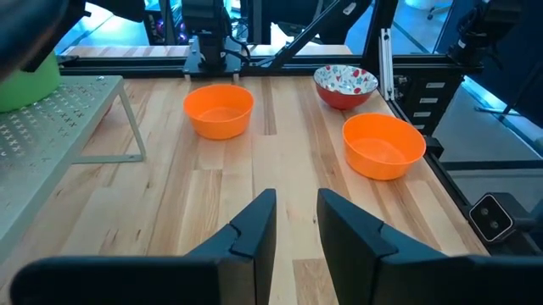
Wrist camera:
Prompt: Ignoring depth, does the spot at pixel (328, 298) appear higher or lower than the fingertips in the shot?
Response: lower

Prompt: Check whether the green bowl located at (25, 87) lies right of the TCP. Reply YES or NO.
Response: NO

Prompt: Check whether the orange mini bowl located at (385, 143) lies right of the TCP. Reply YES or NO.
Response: YES

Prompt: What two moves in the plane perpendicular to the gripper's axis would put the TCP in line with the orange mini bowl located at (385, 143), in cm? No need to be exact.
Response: 17 cm to the right, 8 cm down

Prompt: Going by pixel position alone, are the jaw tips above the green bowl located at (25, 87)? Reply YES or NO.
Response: NO

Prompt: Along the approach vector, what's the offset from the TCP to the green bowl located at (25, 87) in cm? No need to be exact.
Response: about 18 cm

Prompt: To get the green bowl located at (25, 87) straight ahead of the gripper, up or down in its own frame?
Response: up

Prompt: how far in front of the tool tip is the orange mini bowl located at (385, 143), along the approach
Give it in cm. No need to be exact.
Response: about 34 cm

